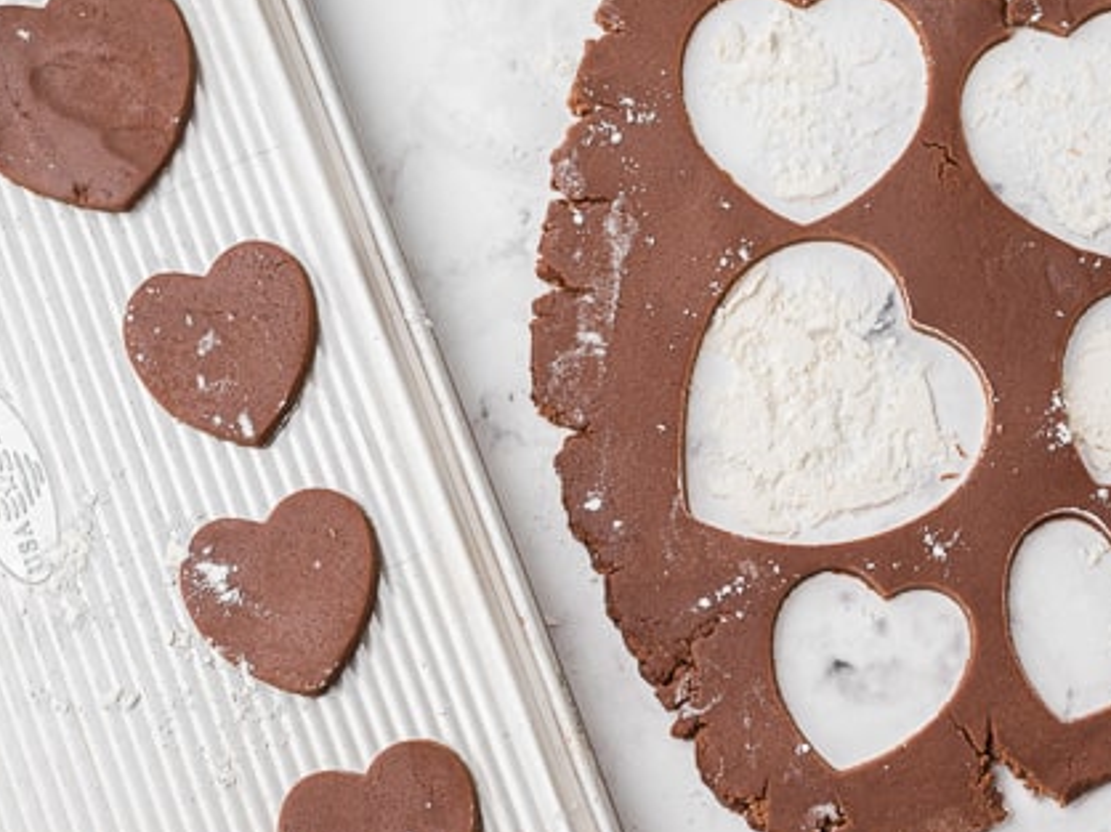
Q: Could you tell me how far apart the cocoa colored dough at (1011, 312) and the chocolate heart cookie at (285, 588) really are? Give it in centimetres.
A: Approx. 22.4 centimetres.
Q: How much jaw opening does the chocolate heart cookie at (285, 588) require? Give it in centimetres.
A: Approx. 5.7 centimetres.
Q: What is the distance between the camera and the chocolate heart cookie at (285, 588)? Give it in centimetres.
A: Approx. 72.3 centimetres.
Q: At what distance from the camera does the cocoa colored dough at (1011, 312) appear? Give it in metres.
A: Approx. 0.742 metres.
